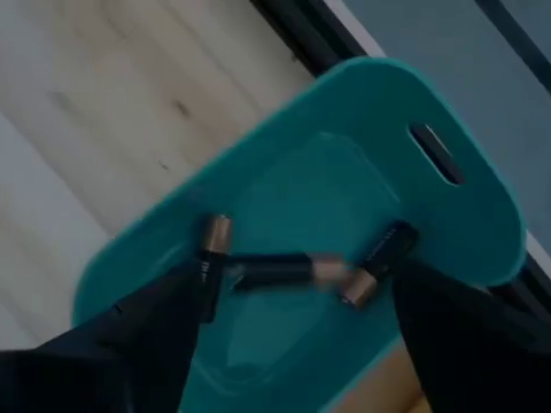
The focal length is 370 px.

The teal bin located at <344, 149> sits 0.19 meters from the camera.
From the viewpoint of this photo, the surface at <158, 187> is 0.18 meters away.
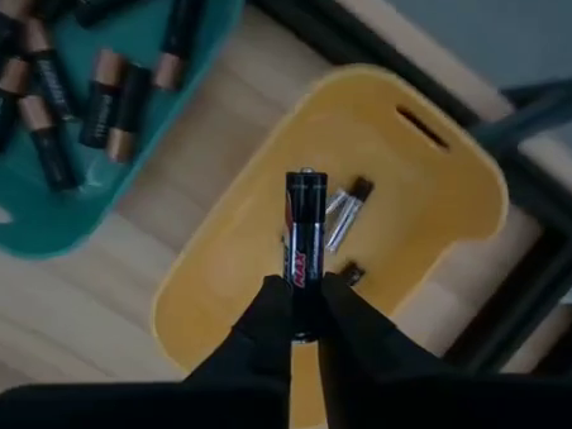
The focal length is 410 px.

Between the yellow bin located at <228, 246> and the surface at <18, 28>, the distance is 0.15 meters.
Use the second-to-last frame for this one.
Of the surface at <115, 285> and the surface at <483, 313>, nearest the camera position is the surface at <483, 313>.
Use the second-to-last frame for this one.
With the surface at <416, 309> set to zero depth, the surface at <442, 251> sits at 0.09 meters.
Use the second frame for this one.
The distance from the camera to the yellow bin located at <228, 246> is 0.23 meters.
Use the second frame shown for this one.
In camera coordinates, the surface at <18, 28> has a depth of 0.19 meters.
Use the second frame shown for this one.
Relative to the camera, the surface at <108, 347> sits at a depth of 0.24 meters.
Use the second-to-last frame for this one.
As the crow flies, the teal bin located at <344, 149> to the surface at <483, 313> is 0.13 meters.
